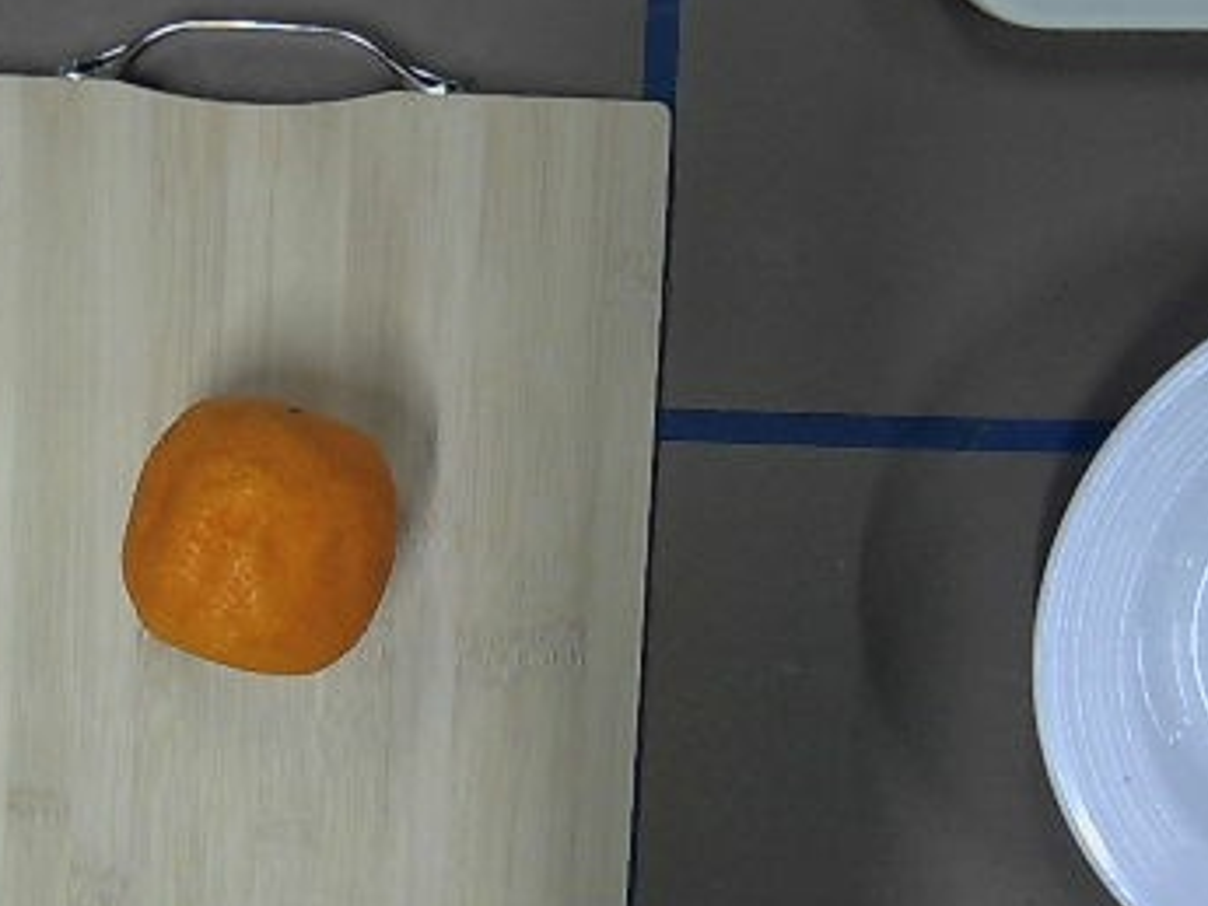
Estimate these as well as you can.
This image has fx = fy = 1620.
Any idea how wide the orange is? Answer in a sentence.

I'd say 2.8 inches.

